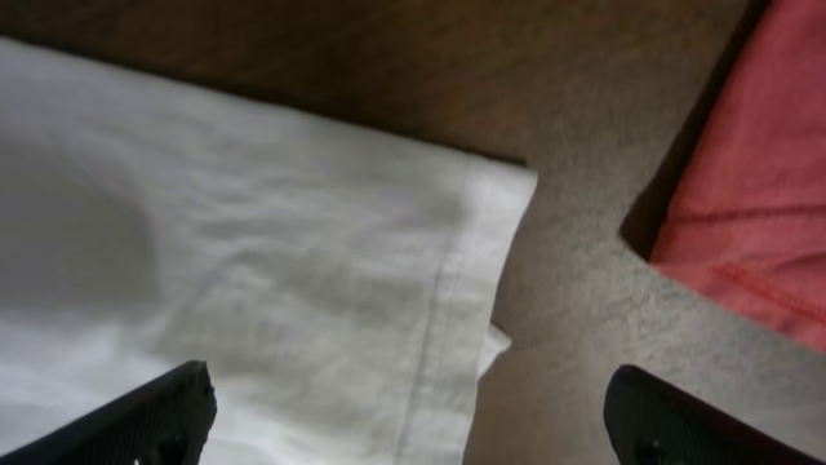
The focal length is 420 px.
- gripper advance to level with the red garment located at (741, 243): 5 centimeters
- the red garment located at (741, 243) lateral displacement: 10 centimeters right
